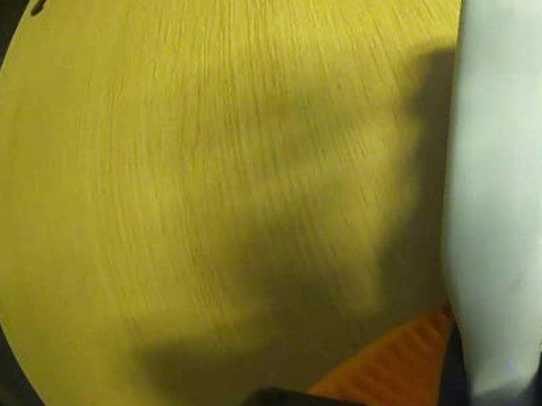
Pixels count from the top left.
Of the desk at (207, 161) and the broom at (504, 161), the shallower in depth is the broom.
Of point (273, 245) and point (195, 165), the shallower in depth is point (273, 245).
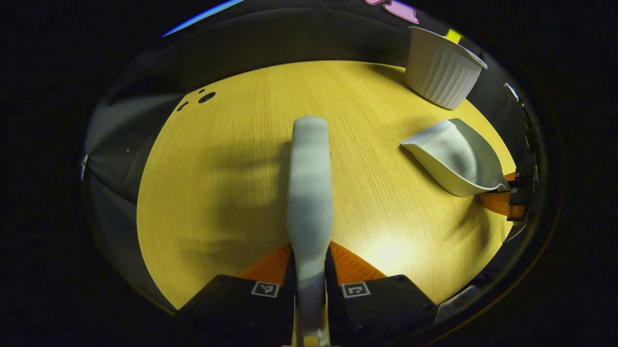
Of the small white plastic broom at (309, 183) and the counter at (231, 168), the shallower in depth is the small white plastic broom.
